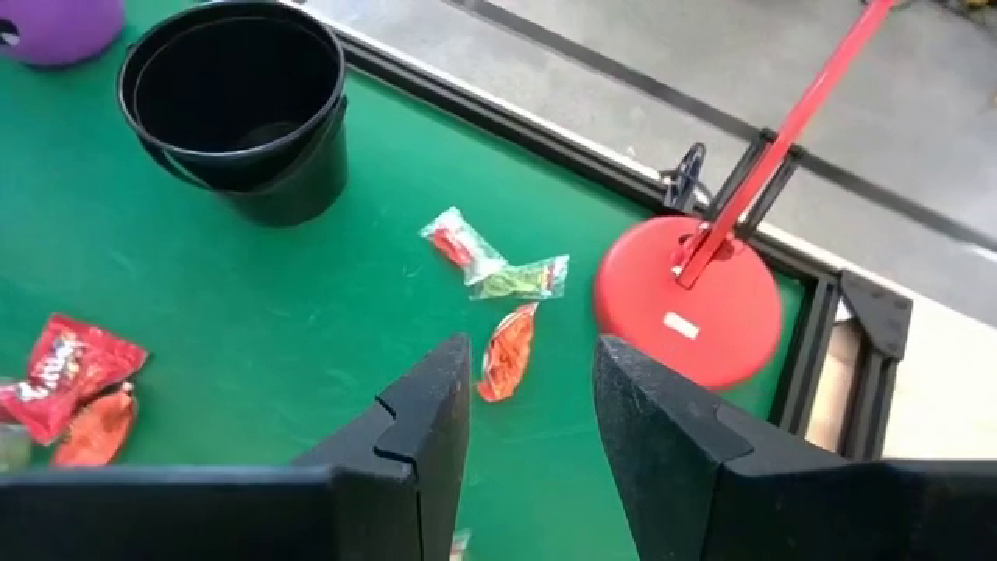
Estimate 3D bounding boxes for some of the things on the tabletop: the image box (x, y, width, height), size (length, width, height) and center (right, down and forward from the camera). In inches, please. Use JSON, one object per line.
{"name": "green wrapped candy", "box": [470, 256, 99, 45], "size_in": [2.9, 1.3, 0.7], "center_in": [0.7, 0.0, 16.1]}

